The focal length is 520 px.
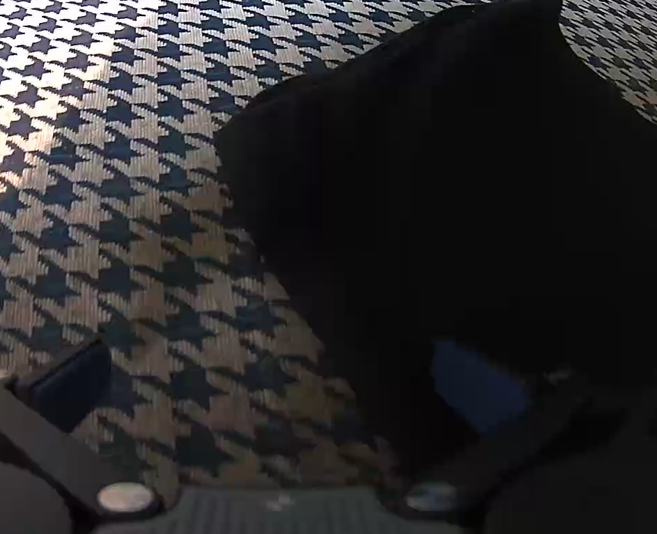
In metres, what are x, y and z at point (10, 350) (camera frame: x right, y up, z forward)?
(-0.110, -0.031, 0.156)

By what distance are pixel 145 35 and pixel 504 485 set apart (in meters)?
0.272

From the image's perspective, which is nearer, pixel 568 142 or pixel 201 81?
pixel 568 142

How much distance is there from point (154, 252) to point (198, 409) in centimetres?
6.4

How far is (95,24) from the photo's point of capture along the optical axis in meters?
0.254

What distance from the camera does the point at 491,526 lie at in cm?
5.7

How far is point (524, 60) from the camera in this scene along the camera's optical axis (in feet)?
0.690

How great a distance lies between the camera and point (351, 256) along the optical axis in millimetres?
176

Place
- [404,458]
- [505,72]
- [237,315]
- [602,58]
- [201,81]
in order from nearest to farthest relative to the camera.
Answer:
[404,458], [237,315], [505,72], [201,81], [602,58]

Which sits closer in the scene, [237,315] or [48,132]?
[237,315]

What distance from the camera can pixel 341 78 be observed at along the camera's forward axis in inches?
8.25

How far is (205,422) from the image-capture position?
0.154m

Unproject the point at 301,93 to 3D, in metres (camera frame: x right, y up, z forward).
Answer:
(-0.010, 0.071, 0.203)

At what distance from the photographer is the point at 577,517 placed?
56 millimetres

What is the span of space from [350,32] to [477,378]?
0.740 feet

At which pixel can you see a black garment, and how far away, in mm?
(463, 174), 190 mm

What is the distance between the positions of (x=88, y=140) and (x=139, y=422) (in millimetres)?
131

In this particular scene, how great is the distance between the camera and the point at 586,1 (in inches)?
13.77
